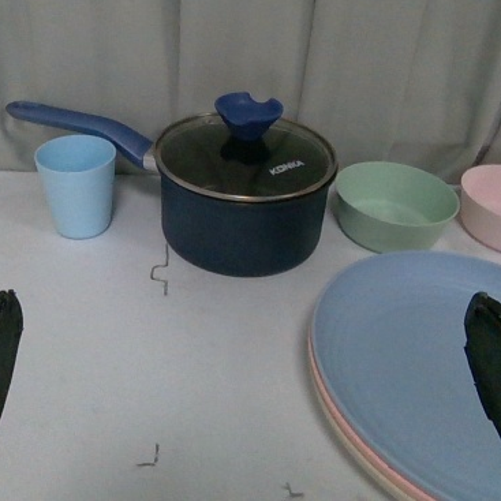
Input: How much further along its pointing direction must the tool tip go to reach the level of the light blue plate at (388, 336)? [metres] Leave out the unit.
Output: 0.230
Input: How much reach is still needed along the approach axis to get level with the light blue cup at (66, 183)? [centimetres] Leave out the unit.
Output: 35.3
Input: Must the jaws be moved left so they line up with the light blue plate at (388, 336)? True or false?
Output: False
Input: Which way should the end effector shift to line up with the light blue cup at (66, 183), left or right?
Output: left
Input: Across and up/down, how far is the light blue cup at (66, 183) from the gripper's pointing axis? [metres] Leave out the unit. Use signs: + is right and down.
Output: -0.115, 0.181
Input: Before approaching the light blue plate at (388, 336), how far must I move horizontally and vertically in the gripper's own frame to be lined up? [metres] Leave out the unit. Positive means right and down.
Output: 0.153, 0.249
